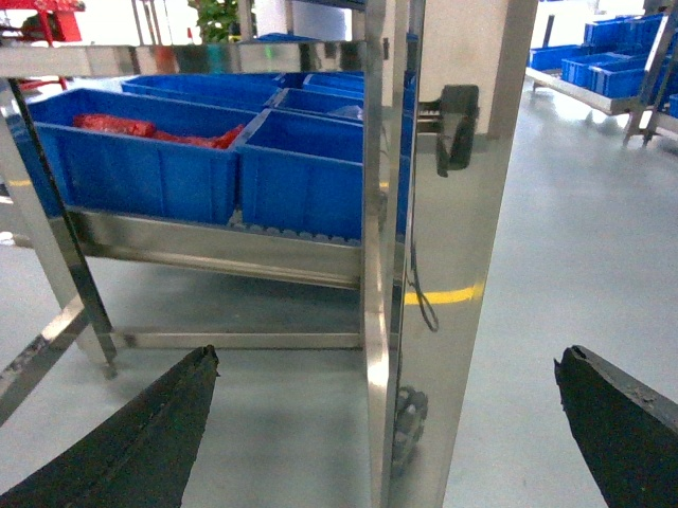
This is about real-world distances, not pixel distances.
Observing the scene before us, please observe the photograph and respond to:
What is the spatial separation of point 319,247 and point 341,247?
0.152ft

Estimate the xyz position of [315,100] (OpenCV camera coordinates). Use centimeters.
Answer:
(-10.9, -54.6, 140.9)

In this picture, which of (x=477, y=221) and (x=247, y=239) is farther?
(x=247, y=239)

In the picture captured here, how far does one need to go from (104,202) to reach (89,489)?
0.957 m

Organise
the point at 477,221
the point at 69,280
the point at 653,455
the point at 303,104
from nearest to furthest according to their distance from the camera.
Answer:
the point at 653,455 → the point at 477,221 → the point at 69,280 → the point at 303,104

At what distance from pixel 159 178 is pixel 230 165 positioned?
14.9 cm

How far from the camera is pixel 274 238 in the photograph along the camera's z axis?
86.9cm

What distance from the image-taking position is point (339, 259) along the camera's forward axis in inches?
35.34

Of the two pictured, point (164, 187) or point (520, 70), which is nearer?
point (520, 70)

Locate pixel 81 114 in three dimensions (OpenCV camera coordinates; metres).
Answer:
(-0.663, -0.370, 1.041)

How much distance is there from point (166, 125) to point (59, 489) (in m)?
1.201

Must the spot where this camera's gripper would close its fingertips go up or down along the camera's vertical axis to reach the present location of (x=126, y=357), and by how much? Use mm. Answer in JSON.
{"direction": "down", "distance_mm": 194}

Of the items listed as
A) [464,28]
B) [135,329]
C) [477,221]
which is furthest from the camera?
[135,329]

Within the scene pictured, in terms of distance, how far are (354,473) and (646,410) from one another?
0.741 m

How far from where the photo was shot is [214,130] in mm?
1107

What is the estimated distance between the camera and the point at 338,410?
33.30 inches

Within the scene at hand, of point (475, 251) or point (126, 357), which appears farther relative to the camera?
point (126, 357)

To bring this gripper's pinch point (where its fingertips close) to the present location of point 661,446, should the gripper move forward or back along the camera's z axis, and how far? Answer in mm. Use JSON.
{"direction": "back", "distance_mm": 32}

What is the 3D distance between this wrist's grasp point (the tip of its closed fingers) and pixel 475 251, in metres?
0.096

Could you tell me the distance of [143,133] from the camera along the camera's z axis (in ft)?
3.452

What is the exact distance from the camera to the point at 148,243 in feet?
2.864

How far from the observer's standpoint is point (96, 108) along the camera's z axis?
107.8 centimetres

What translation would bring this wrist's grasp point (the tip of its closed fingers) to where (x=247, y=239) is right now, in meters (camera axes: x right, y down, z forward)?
(-0.216, -0.071, 0.770)

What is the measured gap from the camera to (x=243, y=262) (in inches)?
35.40

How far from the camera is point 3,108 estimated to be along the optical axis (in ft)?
2.095

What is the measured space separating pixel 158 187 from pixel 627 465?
917 mm

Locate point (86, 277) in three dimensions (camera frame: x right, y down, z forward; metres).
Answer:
(-0.510, 0.029, 0.818)
